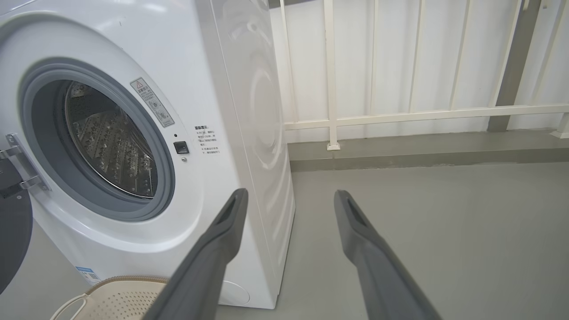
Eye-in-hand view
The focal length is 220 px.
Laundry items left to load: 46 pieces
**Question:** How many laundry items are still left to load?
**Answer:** There are 46 pieces of laundry left to load.

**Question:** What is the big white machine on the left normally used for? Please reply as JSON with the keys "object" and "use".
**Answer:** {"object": "washing machine", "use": "washing clothes"}

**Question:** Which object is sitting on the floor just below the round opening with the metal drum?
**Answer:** A cream basket

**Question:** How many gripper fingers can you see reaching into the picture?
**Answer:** Two fingers

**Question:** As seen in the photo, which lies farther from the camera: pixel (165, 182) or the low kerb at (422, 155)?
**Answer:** low kerb at (422, 155)

